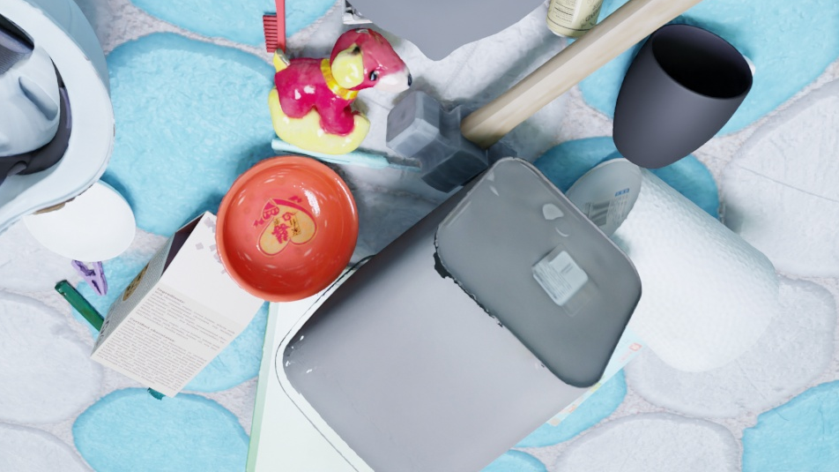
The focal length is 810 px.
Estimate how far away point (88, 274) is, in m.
0.808
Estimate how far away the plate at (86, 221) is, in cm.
75.8
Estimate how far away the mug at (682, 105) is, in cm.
64.9
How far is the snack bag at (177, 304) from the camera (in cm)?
79.0
